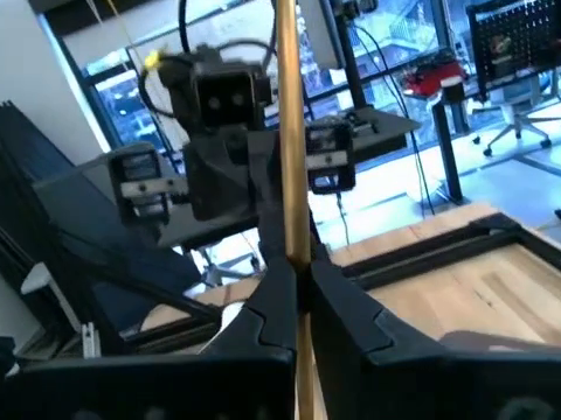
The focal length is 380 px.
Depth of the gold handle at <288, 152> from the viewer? 0.10 metres
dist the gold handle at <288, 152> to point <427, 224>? 0.73 metres
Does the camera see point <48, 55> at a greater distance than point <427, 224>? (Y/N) Y
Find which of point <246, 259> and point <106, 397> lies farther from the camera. Point <246, 259>
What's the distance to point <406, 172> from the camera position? 3.43 metres
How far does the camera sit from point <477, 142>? 3.49 metres
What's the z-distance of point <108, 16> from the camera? 3.04 metres
